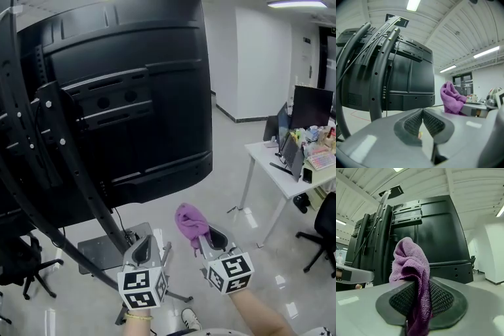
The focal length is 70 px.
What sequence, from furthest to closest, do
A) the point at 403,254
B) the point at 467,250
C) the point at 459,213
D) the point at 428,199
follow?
the point at 459,213 > the point at 428,199 > the point at 467,250 > the point at 403,254

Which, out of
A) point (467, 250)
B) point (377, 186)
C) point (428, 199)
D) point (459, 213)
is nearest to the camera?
point (467, 250)

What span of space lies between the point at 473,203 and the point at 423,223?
244.7cm

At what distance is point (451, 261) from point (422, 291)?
10.87 inches

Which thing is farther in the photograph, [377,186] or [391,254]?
[377,186]

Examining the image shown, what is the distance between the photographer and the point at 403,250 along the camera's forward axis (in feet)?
0.43

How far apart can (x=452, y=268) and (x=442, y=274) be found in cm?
5.2

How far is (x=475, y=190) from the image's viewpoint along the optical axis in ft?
3.75

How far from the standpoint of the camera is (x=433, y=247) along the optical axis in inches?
14.97

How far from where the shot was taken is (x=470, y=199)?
1.45 m

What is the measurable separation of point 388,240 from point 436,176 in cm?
175.7

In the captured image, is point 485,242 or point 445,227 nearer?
point 445,227

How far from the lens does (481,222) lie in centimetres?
238.3

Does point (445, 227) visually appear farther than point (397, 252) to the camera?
Yes

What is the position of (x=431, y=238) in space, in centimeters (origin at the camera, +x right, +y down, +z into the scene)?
(6.8, -7.5, 39.2)

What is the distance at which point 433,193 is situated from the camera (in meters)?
1.46

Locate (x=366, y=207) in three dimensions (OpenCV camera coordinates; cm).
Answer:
(-179.8, -139.0, 170.6)

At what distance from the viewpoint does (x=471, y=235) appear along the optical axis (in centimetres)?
335.1

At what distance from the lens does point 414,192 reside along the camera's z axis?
1.42 m

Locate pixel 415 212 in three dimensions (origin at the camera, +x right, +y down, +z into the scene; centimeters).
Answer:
(-2.4, -21.9, 35.6)

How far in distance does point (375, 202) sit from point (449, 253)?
91.32 inches

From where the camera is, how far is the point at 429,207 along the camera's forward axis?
1.484ft

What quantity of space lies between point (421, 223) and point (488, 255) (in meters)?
3.49
